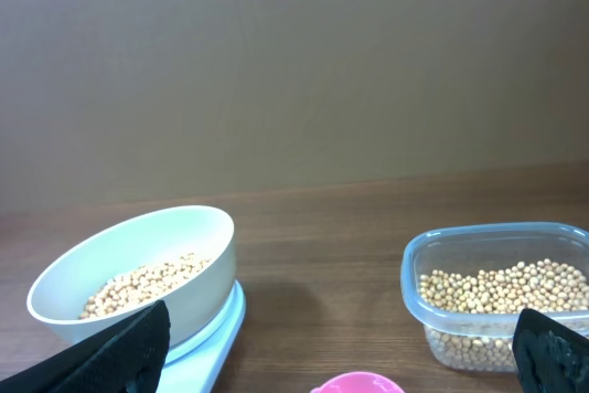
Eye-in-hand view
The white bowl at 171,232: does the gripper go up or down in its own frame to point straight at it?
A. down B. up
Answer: A.
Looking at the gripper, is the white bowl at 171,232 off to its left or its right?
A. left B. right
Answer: A.
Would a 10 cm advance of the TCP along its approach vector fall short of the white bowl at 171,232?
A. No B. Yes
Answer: B.
